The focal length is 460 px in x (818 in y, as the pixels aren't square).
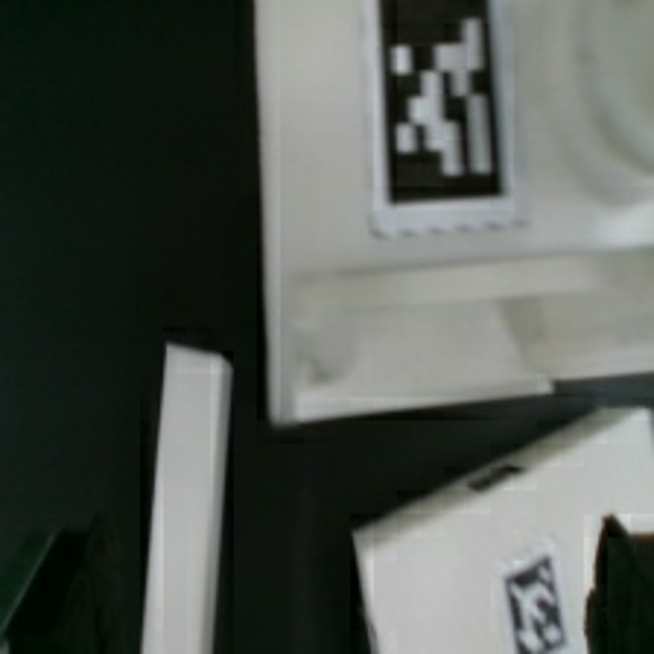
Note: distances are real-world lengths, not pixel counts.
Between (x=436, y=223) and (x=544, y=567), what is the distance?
0.134m

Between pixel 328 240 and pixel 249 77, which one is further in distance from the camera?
pixel 249 77

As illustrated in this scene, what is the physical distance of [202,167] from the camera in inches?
8.15

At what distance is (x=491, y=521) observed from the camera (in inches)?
6.89

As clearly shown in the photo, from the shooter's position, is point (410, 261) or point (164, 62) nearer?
point (410, 261)

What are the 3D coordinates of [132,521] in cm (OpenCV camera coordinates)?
(-8.3, 4.7, 19.3)

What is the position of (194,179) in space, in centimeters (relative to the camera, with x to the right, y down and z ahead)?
(-6.1, -3.6, 20.6)

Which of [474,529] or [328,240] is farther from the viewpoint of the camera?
[474,529]

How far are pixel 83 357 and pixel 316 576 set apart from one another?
112 mm

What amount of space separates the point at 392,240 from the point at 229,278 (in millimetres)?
142

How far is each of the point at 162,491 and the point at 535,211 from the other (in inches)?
5.70

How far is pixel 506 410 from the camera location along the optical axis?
0.210 m

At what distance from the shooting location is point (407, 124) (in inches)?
2.97

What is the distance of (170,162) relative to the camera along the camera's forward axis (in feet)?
0.677

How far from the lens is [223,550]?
195mm

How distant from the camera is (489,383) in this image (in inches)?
8.22

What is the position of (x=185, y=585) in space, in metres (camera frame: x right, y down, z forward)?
(-0.054, 0.055, 0.170)

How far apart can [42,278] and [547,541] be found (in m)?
0.215

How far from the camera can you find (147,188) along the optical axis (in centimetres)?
20.5

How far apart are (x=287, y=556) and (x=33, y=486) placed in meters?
0.106

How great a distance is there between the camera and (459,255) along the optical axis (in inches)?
2.94
